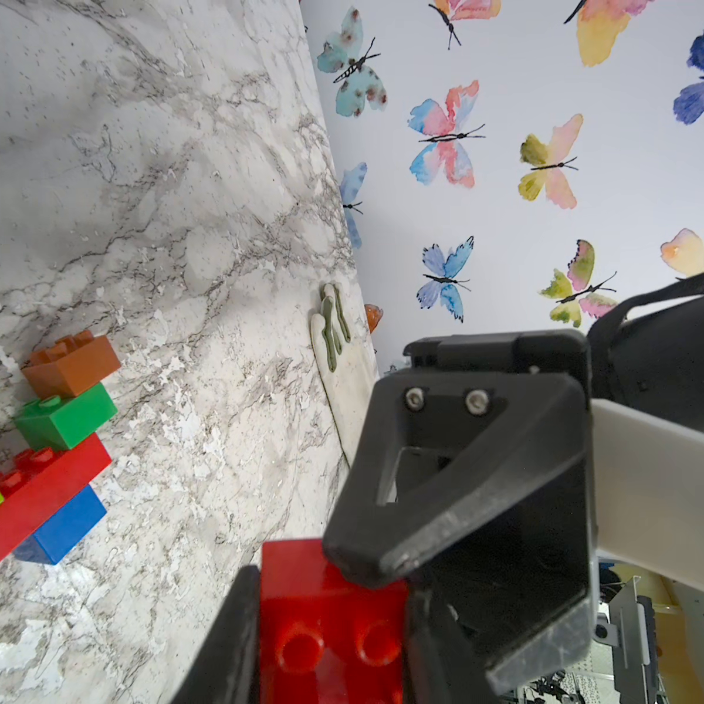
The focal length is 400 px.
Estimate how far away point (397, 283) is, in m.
0.781
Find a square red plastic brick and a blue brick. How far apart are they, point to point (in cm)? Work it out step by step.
Square red plastic brick: at (333, 624), depth ≈ 7.3 cm
Blue brick: at (59, 534), depth ≈ 18.8 cm
Difference in the image plane ≈ 13.2 cm
Depth difference = 18.8 - 7.3 = 11.5 cm
Total distance = √(difference in the image plane² + depth difference²) = √(13.2² + 11.5²) = 17.5 cm
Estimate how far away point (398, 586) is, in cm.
7.9
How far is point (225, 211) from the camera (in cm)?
38.2
